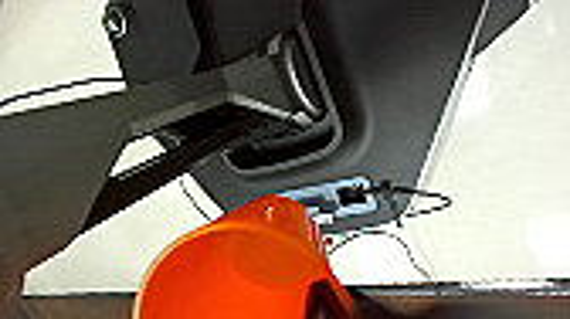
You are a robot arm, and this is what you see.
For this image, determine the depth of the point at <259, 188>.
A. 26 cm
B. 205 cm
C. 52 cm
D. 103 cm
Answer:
C. 52 cm
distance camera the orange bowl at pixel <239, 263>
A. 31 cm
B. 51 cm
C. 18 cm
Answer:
C. 18 cm
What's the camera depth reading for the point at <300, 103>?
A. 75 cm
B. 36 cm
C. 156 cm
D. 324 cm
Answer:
B. 36 cm
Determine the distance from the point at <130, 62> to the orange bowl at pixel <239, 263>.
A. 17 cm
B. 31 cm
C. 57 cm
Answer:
C. 57 cm
